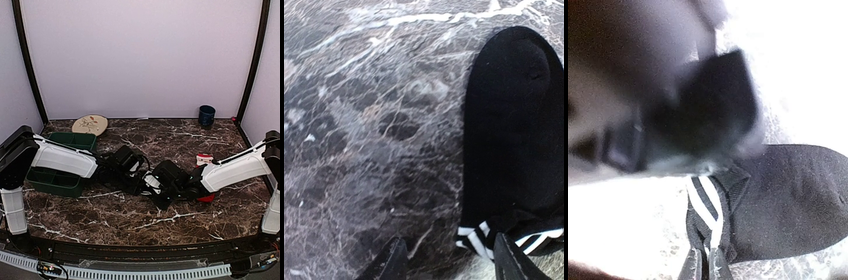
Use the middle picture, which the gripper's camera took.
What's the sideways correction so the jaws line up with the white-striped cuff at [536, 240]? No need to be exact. 48mm right
